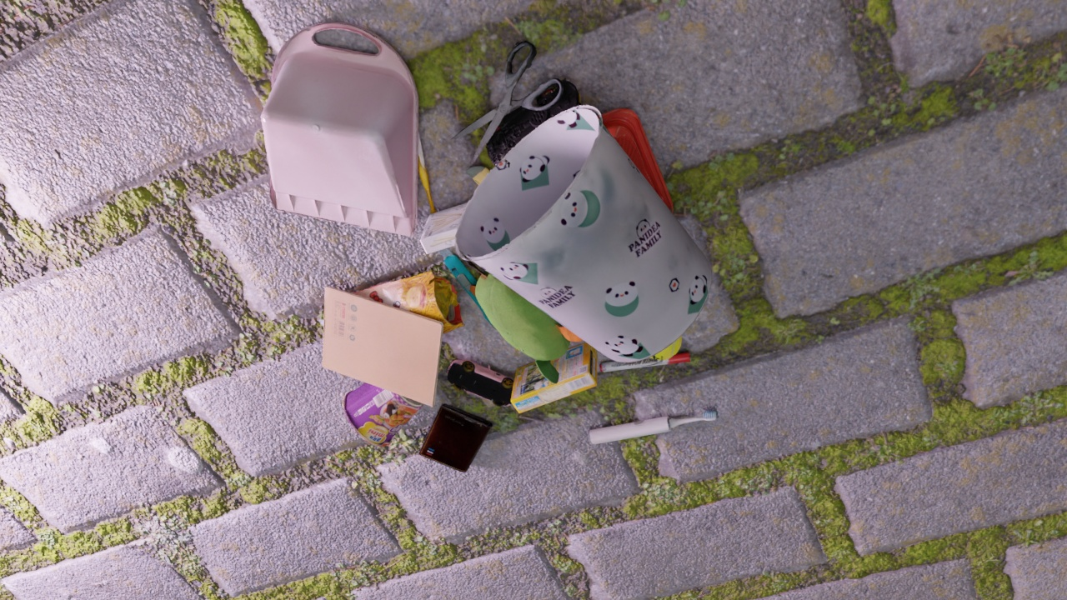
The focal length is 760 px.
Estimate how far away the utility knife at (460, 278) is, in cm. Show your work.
Opposite edges: (438, 250), (490, 322)
Actual span across the view ≈ 13.7 cm
Span in pixels = √((490 - 438)² + (322 - 250)²) = 89 px
Depth = focal length × actual span / span in pixels = 760 × 13.7 / 89 = 117.0 cm
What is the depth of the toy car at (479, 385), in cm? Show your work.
Opposite edges: (447, 367), (511, 395)
Actual span across the view ≈ 11.5 cm
Span in pixels = √((511 - 447)² + (395 - 367)²) = 70 px
Depth = focal length × actual span / span in pixels = 760 × 11.5 / 70 = 124.9 cm
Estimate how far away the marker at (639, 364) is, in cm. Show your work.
Opposite edges: (598, 368), (691, 356)
Actual span across the view ≈ 15.1 cm
Span in pixels = √((691 - 598)² + (368 - 356)²) = 94 px
Depth = focal length × actual span / span in pixels = 760 × 15.1 / 94 = 122.1 cm
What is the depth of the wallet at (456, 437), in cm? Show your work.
Opposite edges: (467, 412), (443, 464)
Actual span across the view ≈ 10.2 cm
Span in pixels = √((467 - 443)² + (464 - 412)²) = 57 px
Depth = focal length × actual span / span in pixels = 760 × 10.2 / 57 = 136.0 cm
